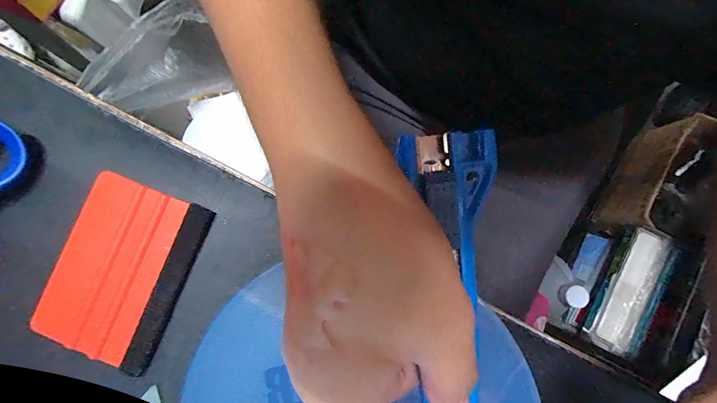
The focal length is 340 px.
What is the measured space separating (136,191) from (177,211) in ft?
0.09

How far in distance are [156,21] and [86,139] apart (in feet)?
0.94

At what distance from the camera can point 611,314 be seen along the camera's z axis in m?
0.62

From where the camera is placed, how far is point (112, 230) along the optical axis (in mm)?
197

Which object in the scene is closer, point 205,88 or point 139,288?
point 139,288

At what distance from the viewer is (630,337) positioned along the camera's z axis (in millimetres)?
590

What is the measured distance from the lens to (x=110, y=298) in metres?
0.19

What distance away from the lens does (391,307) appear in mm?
98

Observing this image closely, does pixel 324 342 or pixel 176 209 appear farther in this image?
pixel 176 209

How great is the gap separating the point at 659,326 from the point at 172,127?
0.83 meters

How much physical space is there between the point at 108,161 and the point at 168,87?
0.30m

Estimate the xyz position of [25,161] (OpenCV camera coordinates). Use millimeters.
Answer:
(-198, -24, 199)

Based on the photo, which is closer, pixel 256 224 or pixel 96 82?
pixel 256 224

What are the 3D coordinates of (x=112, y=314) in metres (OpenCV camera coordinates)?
(-0.141, 0.065, 0.193)

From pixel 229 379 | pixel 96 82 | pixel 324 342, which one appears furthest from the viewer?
pixel 96 82

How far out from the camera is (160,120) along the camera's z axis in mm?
548

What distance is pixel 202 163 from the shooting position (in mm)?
202

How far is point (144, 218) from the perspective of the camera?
19.6cm

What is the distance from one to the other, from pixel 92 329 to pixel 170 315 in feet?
0.14

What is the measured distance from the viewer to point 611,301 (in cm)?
62.2

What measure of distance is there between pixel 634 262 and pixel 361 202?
0.73m

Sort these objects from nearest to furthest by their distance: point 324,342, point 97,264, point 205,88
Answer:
point 324,342 < point 97,264 < point 205,88

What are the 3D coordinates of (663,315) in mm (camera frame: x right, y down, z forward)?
(453, 170, 497)
